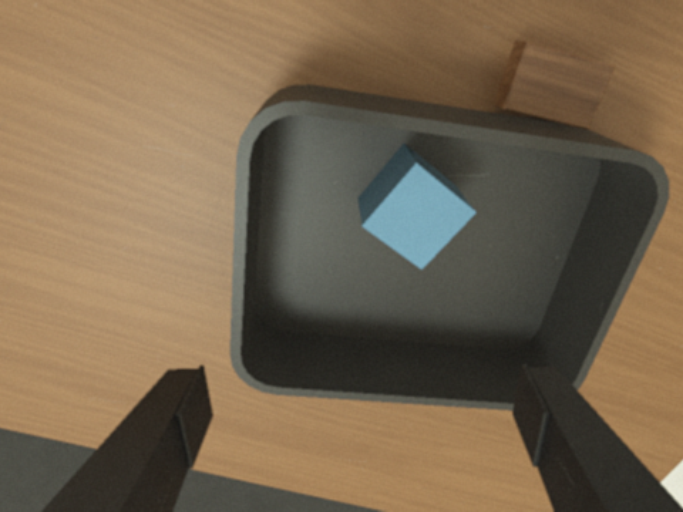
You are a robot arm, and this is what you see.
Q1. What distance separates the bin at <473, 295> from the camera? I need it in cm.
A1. Approximately 27.3 centimetres.

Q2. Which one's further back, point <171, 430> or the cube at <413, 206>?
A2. Probably the cube at <413, 206>.

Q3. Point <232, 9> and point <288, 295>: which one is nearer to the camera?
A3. Closer: point <232, 9>

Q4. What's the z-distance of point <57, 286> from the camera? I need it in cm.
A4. About 26.8 centimetres.

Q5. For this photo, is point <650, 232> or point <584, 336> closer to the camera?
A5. Point <650, 232> sits closer.

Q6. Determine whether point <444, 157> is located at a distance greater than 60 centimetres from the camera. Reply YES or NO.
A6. NO

